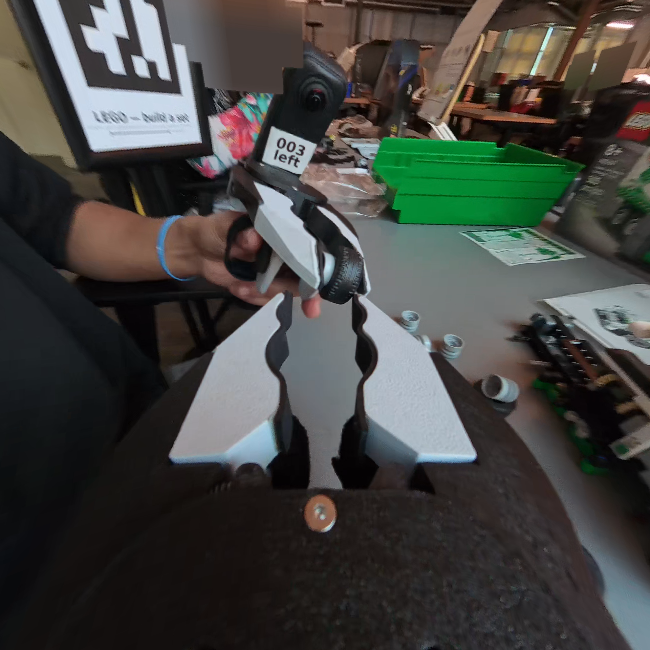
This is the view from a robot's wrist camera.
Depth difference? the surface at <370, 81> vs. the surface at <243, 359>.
96.1 inches
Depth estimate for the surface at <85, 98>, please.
13.5 inches
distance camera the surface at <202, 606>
1.6 inches
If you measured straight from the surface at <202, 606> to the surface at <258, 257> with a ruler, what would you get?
6.7 inches
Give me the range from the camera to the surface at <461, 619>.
1.5 inches
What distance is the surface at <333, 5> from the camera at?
192.2 inches
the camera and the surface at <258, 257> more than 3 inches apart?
yes
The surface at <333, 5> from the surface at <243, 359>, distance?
294.3 inches
